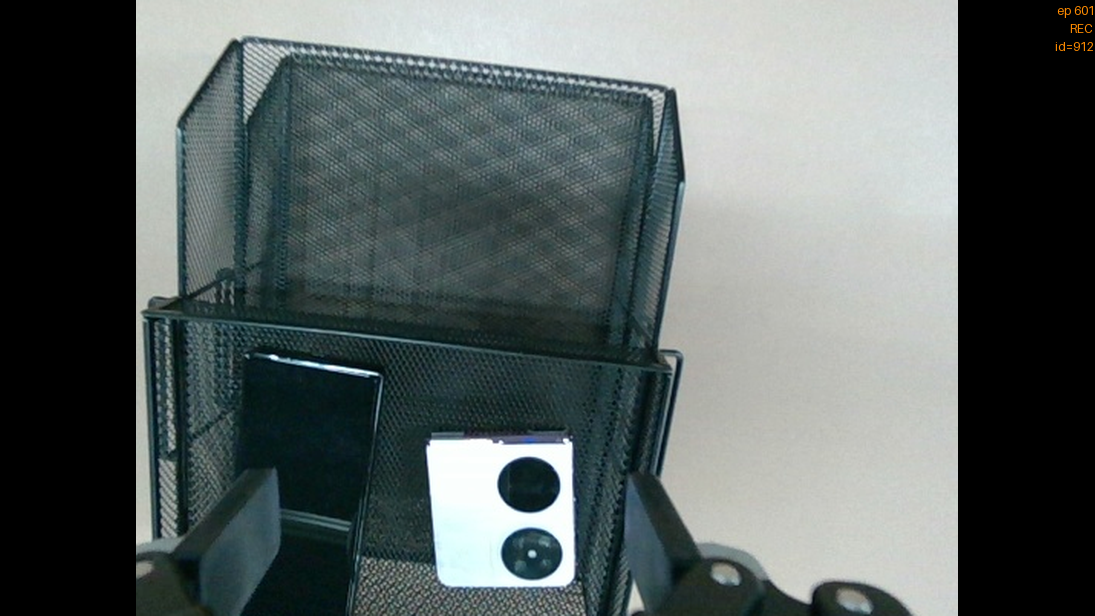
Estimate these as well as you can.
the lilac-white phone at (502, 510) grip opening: 7 centimeters.
